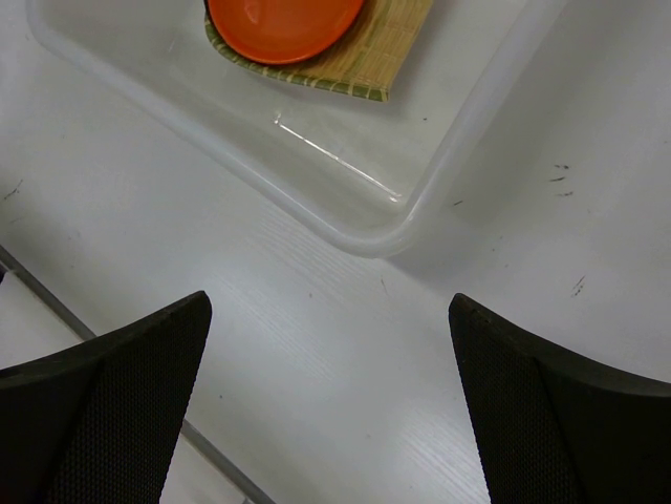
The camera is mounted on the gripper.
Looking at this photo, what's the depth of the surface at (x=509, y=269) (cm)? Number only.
34.3
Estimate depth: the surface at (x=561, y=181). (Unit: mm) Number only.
333
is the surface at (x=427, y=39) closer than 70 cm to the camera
Yes.
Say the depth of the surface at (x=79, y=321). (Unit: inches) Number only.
18.9
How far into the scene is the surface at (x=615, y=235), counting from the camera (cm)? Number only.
32.1
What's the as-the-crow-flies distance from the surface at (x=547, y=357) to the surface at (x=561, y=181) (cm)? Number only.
29.0
